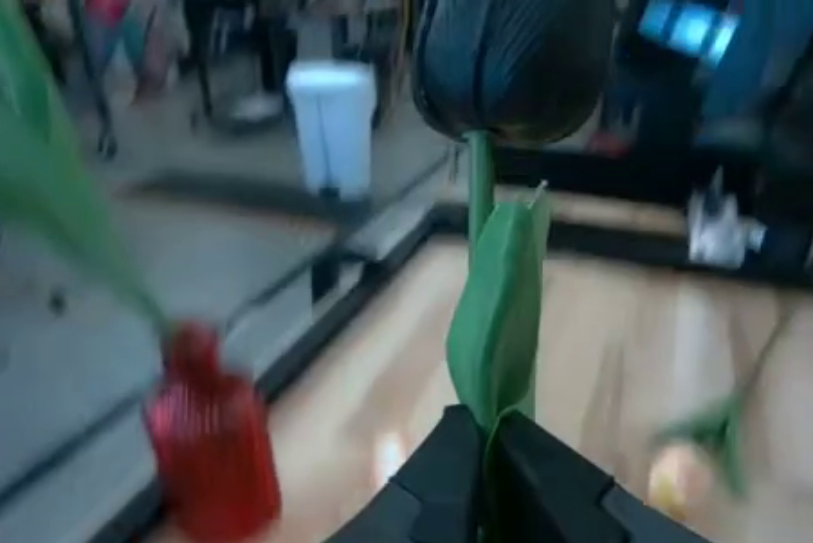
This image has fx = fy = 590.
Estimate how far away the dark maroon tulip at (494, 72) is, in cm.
10.4
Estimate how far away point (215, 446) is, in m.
0.287
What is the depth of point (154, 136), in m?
3.959
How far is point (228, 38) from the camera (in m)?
4.027
